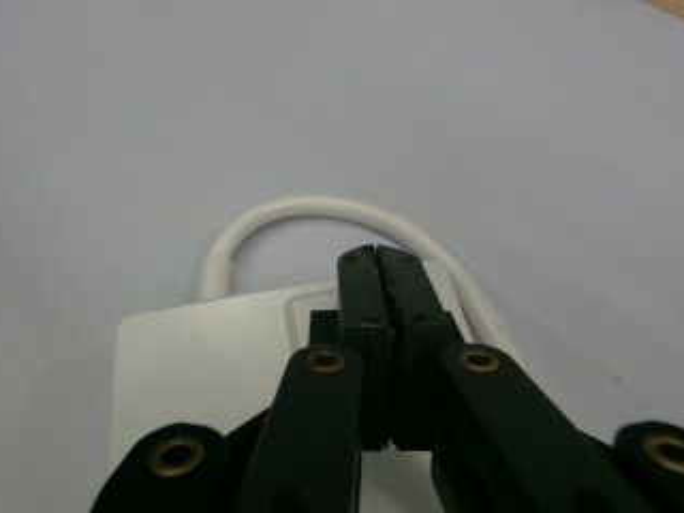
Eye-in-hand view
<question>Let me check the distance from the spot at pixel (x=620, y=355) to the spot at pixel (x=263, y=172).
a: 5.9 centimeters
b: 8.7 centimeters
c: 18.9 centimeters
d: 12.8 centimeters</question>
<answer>d</answer>
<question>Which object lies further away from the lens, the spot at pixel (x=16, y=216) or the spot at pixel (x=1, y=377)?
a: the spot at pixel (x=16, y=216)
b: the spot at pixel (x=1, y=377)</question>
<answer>a</answer>
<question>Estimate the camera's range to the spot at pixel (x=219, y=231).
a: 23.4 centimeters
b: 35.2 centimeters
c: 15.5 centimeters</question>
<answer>c</answer>
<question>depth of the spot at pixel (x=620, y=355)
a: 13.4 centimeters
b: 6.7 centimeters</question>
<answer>a</answer>
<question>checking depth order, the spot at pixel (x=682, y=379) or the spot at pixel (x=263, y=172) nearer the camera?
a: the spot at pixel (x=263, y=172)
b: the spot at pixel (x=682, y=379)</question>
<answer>b</answer>
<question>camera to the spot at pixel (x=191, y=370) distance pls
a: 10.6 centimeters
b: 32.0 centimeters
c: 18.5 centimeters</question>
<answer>a</answer>
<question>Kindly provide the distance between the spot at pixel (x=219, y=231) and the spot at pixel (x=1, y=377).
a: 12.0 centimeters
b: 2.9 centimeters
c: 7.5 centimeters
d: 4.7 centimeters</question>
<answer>c</answer>
